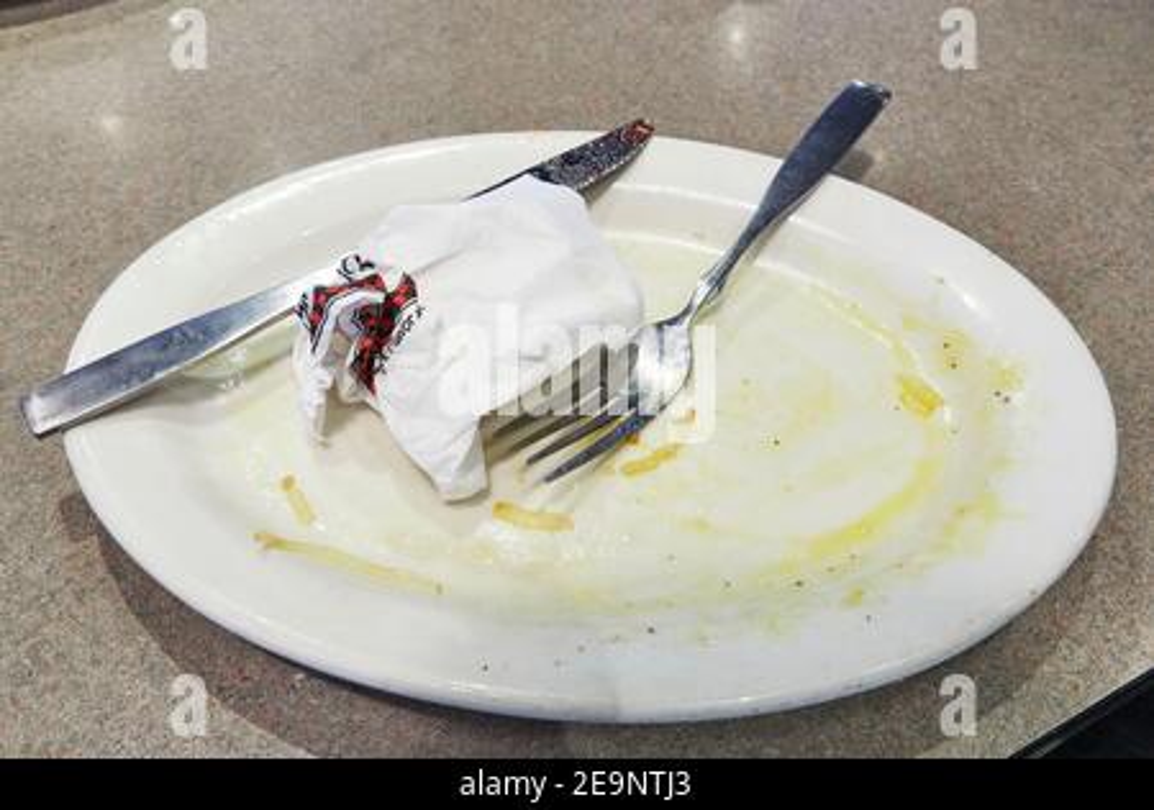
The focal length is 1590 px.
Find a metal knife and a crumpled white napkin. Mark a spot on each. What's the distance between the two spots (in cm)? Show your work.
Metal knife: pixel (267, 306), depth ≈ 47.1 cm
Crumpled white napkin: pixel (460, 319), depth ≈ 44.1 cm
Difference in the image plane ≈ 5.9 cm
Depth difference = 47.1 − 44.1 = 3.0 cm
Distance = √(difference in the image plane² + depth difference²) = √(5.9² + 3.0²) = 6.6 cm
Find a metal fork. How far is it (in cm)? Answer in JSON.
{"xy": [673, 334], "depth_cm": 48.4}
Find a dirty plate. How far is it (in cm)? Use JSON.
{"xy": [683, 534], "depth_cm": 43.2}
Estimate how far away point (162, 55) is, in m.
0.643
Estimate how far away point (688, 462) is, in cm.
45.1
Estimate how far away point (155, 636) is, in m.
0.419
